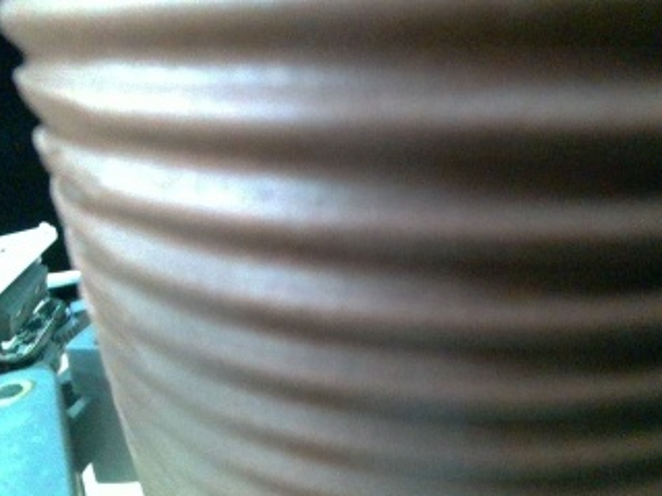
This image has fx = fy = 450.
Along the viewing direction, how far away is the spot at pixel (15, 273)?
The spot at pixel (15, 273) sits about 26.7 cm away.

How far is the spot at pixel (48, 358) from me, looking through this camera?
Somewhere near 29.0 cm.

Quick one: depth of the spot at pixel (15, 294)?
27.0 cm or so.

Depth of the spot at pixel (5, 249) from the viewer?
That's 27.4 cm.

what's the real distance the spot at pixel (48, 358) to the spot at pixel (5, 249)
Approximately 7.2 cm.

